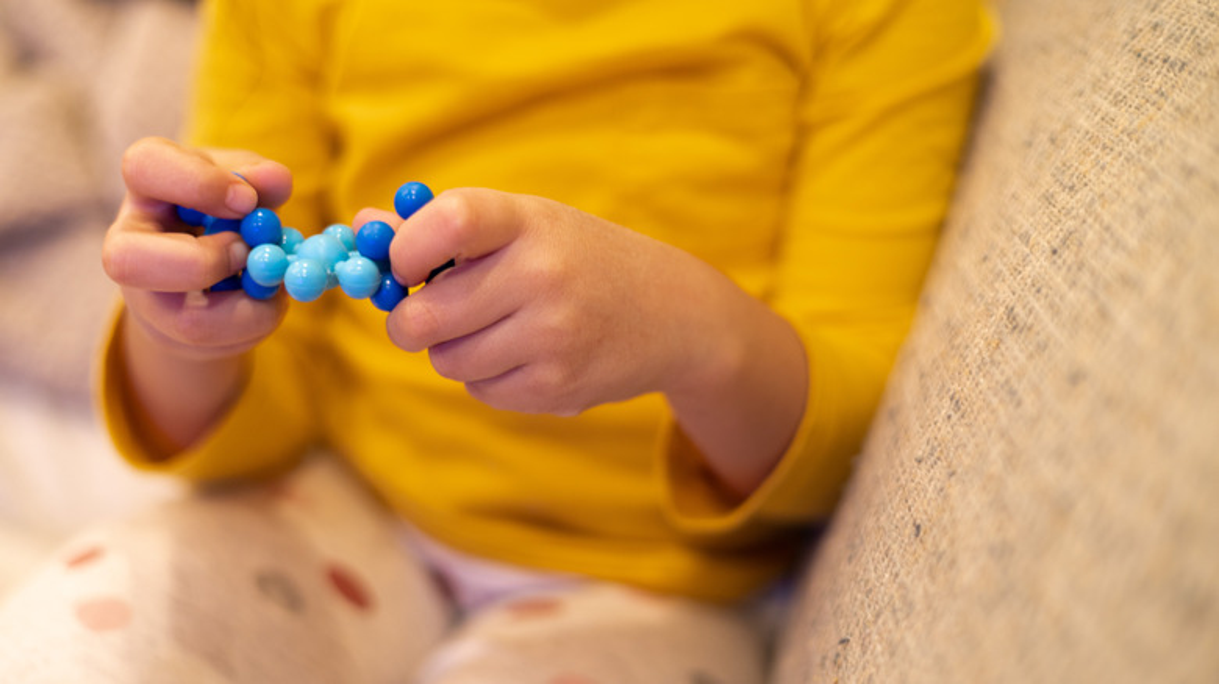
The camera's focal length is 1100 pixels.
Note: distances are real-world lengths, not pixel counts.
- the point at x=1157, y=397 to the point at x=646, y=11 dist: 25.2 cm
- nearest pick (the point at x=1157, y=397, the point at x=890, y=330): the point at x=1157, y=397
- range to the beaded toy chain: 26.9 cm
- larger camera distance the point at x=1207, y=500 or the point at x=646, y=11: the point at x=646, y=11
